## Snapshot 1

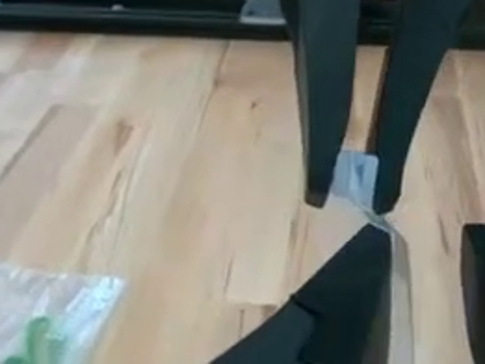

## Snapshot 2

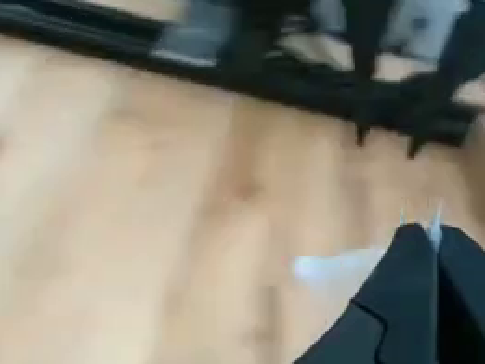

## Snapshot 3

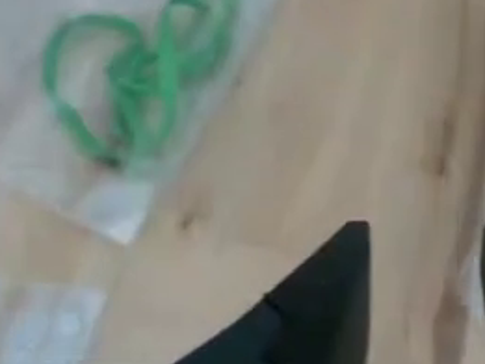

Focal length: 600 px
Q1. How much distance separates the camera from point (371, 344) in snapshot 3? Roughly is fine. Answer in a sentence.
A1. The camera's distance to point (371, 344) in snapshot 3 comes out to 20cm.

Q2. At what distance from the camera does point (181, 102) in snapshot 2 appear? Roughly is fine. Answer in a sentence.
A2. Looking through the camera, point (181, 102) in snapshot 2 is about 56cm away.

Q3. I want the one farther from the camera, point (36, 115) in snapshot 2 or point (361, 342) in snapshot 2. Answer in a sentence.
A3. Ranking point (36, 115) in snapshot 2 and point (361, 342) in snapshot 2 by depth, the farther comes out as point (36, 115) in snapshot 2.

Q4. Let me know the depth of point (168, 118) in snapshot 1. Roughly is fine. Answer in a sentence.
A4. The distance from the camera to point (168, 118) in snapshot 1 is 53cm.

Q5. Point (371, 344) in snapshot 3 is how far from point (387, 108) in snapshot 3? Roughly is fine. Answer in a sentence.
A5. Taking depth into account, point (387, 108) in snapshot 3 and point (371, 344) in snapshot 3 are 9cm apart.

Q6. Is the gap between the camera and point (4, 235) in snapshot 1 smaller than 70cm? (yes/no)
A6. Yes

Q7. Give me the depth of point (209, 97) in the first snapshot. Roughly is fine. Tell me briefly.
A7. Point (209, 97) in the first snapshot sits 55cm from the camera.

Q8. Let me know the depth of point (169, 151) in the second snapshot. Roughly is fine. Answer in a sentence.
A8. Relative to the camera, point (169, 151) in the second snapshot sits at a depth of 50cm.

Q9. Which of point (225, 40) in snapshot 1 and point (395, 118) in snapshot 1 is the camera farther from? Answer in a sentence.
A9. Comparing point (225, 40) in snapshot 1 with point (395, 118) in snapshot 1, the object at greater depth is point (225, 40) in snapshot 1.

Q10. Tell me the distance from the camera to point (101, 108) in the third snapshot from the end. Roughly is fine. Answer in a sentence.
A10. The z-distance from the camera to point (101, 108) in the third snapshot from the end is 55cm.

